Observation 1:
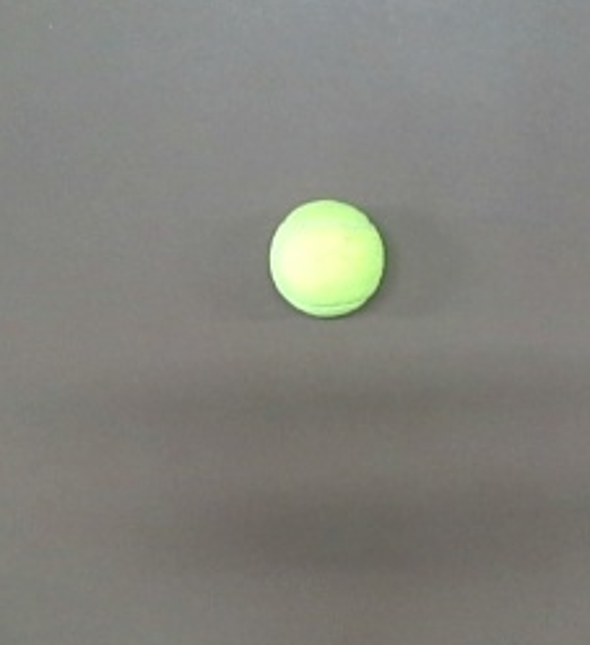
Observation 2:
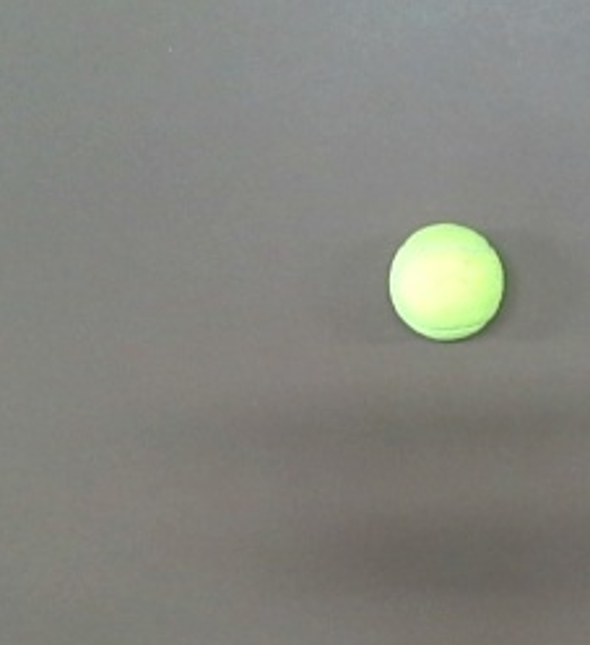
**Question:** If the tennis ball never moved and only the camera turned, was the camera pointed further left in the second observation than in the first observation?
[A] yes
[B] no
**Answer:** A

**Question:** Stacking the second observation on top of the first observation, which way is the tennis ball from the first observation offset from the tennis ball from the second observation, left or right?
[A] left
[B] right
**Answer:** A

